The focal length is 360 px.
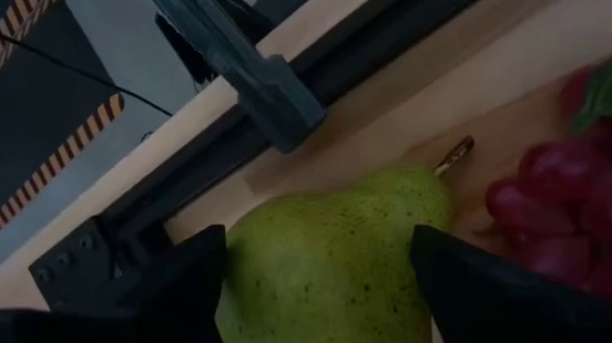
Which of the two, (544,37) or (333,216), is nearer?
(333,216)

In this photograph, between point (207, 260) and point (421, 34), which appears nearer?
point (207, 260)

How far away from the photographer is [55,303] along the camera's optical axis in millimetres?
185

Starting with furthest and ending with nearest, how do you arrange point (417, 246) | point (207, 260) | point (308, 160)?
point (308, 160), point (417, 246), point (207, 260)

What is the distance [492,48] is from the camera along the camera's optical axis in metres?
0.130

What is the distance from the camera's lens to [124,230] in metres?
0.172

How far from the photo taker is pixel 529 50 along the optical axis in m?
0.127

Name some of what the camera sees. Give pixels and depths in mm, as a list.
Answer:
- green pear (327, 270): 92 mm

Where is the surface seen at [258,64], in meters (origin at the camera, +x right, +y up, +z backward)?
(-0.017, 0.038, -0.127)

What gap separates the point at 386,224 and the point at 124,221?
0.431ft

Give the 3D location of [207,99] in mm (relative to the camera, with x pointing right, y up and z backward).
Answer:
(-39, 29, -144)

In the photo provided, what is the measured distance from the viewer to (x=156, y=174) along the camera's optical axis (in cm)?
16.1

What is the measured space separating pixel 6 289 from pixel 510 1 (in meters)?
0.316

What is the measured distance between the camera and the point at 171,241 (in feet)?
0.599

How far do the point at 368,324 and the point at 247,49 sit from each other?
0.097 metres

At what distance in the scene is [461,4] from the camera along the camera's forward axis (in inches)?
4.73

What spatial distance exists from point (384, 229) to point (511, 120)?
6.8 centimetres

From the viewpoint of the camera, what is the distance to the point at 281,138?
130 millimetres
